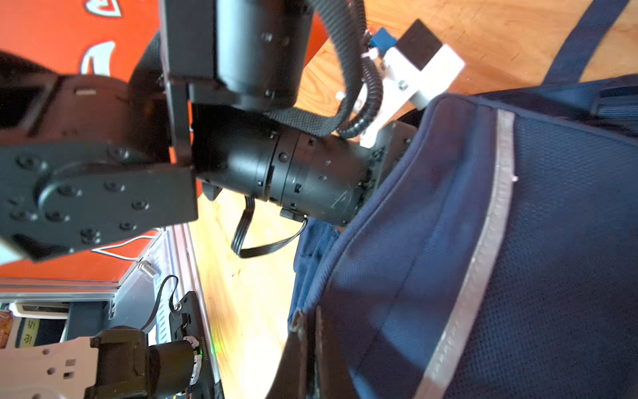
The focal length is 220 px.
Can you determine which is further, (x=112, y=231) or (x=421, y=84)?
(x=421, y=84)

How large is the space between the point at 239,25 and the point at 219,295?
1.251ft

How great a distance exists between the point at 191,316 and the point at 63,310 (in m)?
0.381

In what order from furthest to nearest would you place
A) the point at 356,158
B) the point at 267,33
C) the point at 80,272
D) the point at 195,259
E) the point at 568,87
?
the point at 80,272, the point at 195,259, the point at 568,87, the point at 356,158, the point at 267,33

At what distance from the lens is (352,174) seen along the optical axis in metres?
0.127

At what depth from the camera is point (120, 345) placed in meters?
0.270

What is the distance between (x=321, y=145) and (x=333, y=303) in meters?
0.077

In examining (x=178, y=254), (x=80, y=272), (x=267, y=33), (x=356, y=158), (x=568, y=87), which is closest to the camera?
(x=267, y=33)

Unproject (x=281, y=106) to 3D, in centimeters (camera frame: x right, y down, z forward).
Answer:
(-1.5, -3.9, 10.9)

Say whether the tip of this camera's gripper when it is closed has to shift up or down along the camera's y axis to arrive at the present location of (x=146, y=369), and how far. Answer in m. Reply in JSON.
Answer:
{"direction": "down", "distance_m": 0.153}

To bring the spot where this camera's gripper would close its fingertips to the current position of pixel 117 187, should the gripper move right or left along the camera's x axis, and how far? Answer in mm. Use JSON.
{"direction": "left", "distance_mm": 80}

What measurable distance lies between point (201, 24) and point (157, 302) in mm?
533

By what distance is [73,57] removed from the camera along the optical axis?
12.45 inches

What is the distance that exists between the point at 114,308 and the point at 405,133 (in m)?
0.747

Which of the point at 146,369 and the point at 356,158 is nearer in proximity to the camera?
the point at 356,158

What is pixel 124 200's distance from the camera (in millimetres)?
96

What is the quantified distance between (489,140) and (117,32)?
469 mm

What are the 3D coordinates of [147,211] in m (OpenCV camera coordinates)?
(-0.077, 0.008, 0.104)

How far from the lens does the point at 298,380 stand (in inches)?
2.35

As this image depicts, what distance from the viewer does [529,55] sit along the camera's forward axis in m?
0.235

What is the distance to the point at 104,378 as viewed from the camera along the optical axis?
24.0 cm

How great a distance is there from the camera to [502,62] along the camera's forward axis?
247 mm

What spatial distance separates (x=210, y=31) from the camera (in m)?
0.089

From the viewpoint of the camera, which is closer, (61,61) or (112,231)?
(112,231)

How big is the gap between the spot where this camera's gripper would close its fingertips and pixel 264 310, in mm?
252

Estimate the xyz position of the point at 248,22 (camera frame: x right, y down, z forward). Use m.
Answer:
(-0.024, -0.061, 0.086)

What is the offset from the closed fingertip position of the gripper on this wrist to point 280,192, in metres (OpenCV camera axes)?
(-0.018, -0.051, 0.040)
